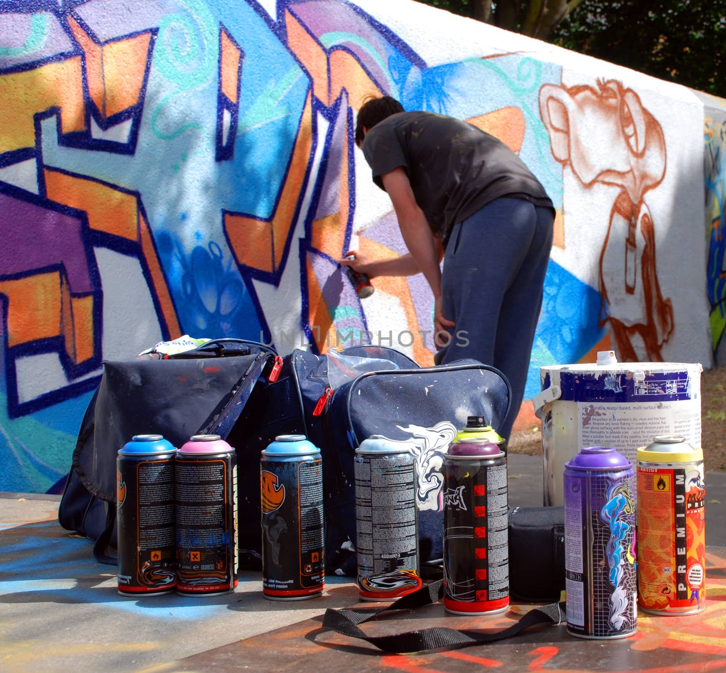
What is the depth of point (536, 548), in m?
2.053
